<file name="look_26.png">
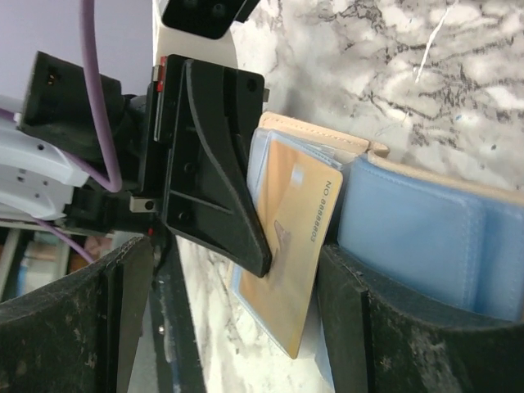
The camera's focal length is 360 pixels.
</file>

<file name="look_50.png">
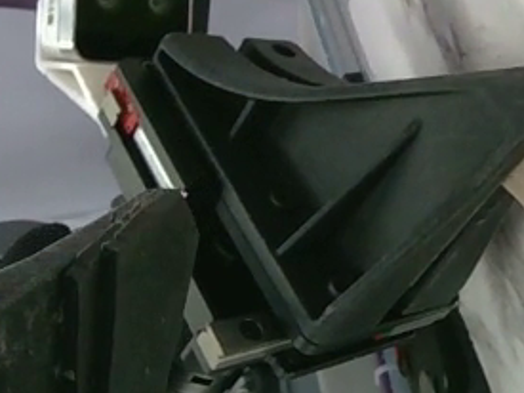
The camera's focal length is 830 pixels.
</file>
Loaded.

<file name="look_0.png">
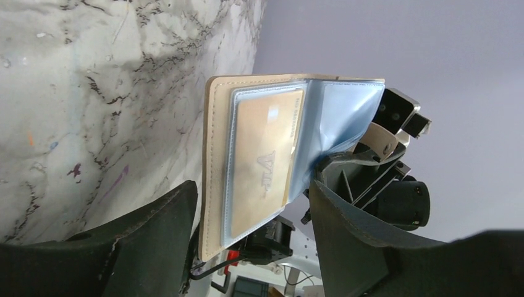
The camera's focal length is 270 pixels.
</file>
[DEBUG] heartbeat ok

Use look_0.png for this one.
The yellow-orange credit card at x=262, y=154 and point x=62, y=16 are 0.11 metres apart.
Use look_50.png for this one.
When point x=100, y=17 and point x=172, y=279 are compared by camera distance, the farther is point x=100, y=17.
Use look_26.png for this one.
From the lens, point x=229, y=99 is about 0.22 metres away.
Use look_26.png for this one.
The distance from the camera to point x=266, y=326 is 0.18 metres.
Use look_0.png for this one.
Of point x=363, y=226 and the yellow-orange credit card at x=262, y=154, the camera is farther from the yellow-orange credit card at x=262, y=154.
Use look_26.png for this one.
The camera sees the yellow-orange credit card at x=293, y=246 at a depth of 0.16 metres.
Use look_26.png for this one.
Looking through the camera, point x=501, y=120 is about 0.13 metres away.
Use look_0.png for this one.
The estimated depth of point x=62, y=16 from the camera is 0.08 metres.
